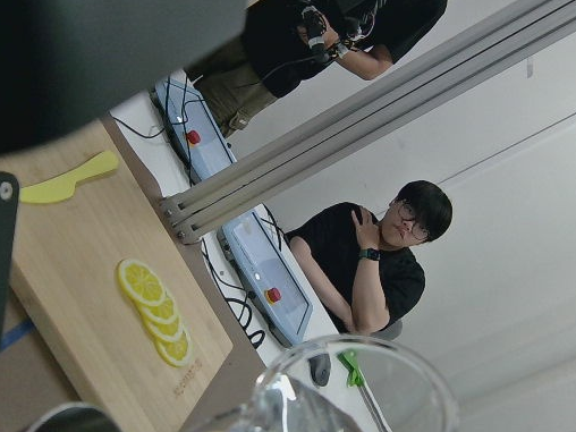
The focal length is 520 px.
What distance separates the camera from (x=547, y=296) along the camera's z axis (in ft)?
8.363

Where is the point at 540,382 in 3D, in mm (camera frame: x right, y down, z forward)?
(1130, 747, 2329)

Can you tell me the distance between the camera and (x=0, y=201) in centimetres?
15.7

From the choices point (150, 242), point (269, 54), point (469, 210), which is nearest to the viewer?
point (150, 242)

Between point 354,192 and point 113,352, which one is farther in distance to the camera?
point 354,192

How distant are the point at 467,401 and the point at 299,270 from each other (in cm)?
148.1

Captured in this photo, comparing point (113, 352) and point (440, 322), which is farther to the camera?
point (440, 322)

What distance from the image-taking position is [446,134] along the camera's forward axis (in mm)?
2450

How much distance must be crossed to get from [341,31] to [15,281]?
3.656 ft

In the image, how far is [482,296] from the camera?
261.2 centimetres

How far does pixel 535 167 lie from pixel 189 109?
185.3 cm

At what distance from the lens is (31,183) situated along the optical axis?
0.477 m

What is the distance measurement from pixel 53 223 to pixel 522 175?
2366 millimetres

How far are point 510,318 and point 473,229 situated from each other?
49.6 cm

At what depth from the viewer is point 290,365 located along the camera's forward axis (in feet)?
0.382

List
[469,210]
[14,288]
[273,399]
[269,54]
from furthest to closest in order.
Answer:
[469,210] > [269,54] > [14,288] > [273,399]

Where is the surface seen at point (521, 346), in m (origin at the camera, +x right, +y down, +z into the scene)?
(1.117, 0.626, 2.494)

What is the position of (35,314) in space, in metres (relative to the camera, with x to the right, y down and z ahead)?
(-0.201, 0.078, 0.425)

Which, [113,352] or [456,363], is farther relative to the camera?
[456,363]

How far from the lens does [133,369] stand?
48.1cm

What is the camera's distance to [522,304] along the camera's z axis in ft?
8.467

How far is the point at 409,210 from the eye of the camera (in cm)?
160.2

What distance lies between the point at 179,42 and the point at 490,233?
266.0 centimetres
